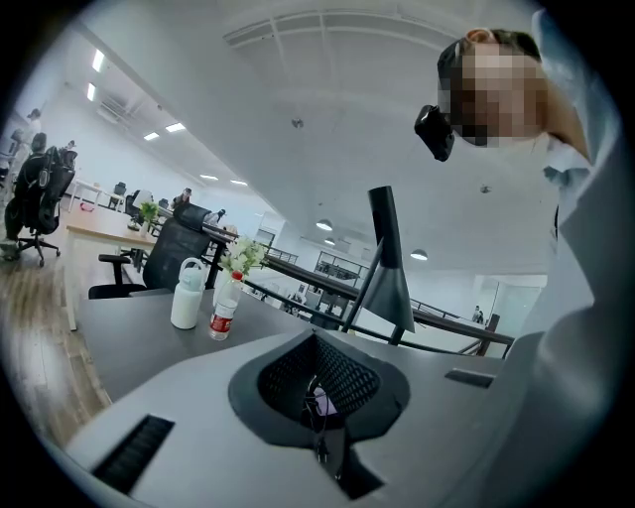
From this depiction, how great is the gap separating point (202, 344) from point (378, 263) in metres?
0.51

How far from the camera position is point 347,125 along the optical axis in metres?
2.16

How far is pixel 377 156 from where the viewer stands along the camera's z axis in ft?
8.49

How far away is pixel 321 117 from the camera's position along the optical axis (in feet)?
6.99

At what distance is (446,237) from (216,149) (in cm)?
608.0

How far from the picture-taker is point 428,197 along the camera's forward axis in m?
2.96

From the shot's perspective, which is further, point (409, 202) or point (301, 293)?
point (301, 293)

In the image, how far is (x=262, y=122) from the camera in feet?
6.90

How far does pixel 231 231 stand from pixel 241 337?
397.7cm

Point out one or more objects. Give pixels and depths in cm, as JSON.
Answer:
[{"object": "lamp", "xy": [394, 289], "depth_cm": 25.1}]

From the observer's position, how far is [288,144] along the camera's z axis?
2.91 m

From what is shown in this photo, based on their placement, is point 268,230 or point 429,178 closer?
point 429,178

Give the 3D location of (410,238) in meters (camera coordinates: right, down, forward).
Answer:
(3.356, -0.551, 4.927)

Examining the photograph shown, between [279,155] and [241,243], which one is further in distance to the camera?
[279,155]

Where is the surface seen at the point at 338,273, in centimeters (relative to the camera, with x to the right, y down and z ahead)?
(105.9, 99.3, 746.8)

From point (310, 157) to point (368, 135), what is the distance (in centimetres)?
148.7

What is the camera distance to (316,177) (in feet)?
12.68

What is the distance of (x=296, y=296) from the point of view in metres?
8.39
